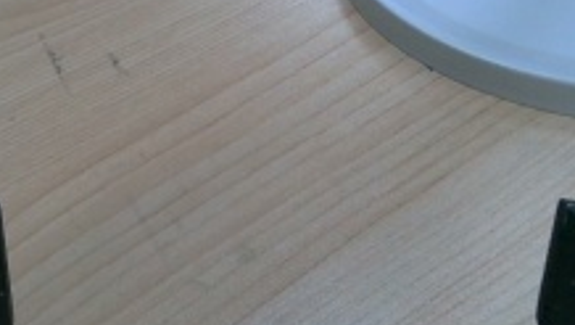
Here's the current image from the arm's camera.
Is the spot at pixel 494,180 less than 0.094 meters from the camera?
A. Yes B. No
B. No
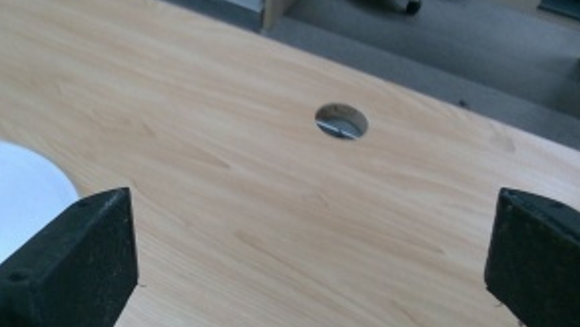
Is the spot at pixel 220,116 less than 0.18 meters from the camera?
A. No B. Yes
A. No
